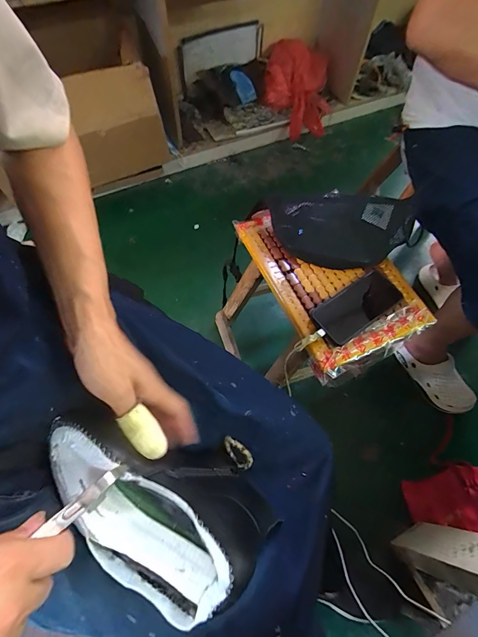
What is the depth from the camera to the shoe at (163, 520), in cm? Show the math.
Edge pixels: (74, 521), (278, 521)
Physical size across the view ≈ 19.9 cm
Size in the image = 278 - 74 = 204 px
Focal length ≈ 330 px
Distance from the camera = focal length · physical size / size in the image = 330 · 19.9 / 204 = 32.2 cm
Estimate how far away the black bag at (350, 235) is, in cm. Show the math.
Edge pixels: (267, 207), (415, 218)
Physical size across the view ≈ 29.2 cm
Size in the image = √((415 - 267)² + (218 - 207)²) = 148 px
Distance from the camera = focal length · physical size / size in the image = 330 · 29.2 / 148 = 65.1 cm
